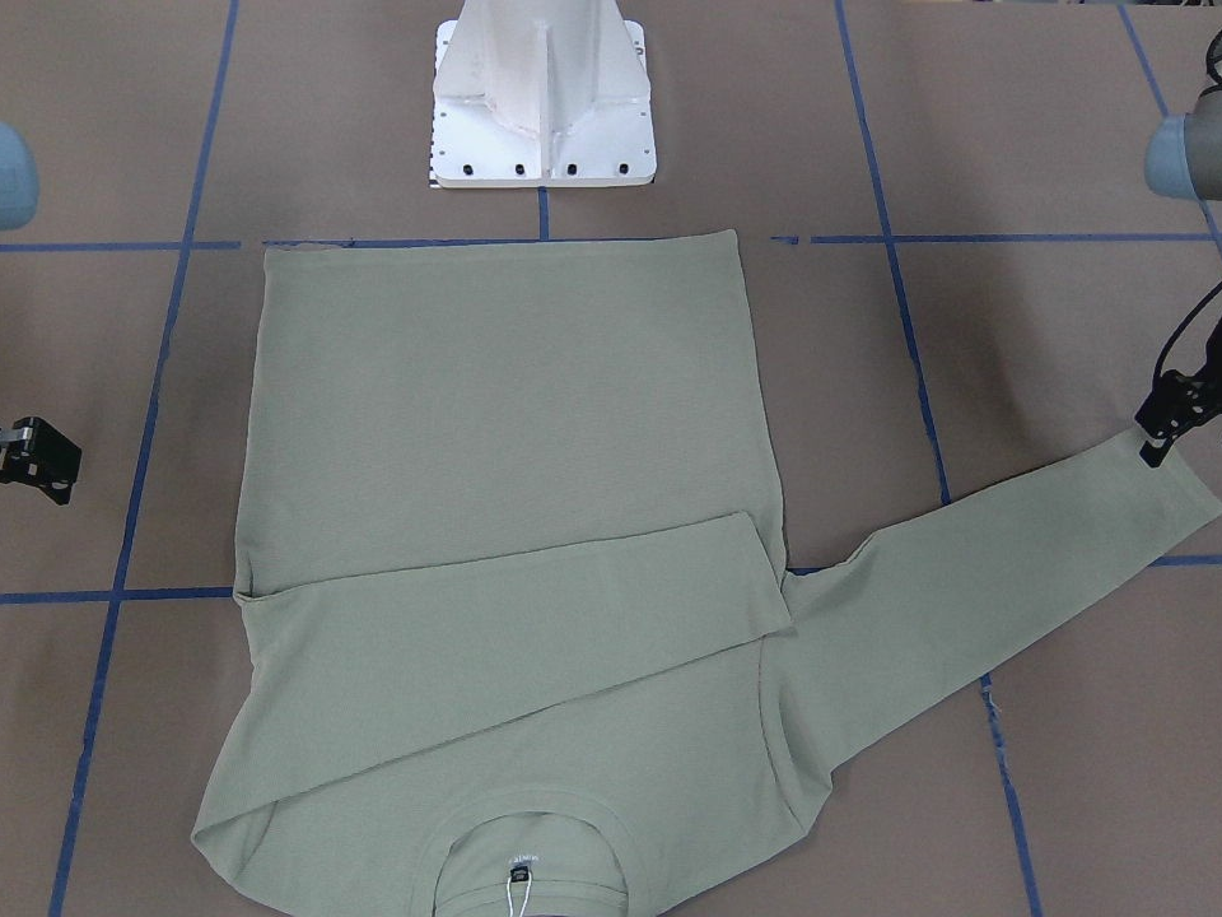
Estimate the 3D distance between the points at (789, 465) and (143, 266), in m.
0.733
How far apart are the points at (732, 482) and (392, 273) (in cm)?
43.9
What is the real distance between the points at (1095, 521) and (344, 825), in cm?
76.5
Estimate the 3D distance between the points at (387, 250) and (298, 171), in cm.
15.8
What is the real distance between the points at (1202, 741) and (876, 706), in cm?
30.2
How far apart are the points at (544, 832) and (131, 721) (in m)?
0.371
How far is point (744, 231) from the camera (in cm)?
101.9
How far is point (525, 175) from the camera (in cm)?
102.2
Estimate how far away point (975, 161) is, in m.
1.079
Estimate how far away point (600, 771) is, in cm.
76.0
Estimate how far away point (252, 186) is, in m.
1.016
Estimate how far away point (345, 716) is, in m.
0.771
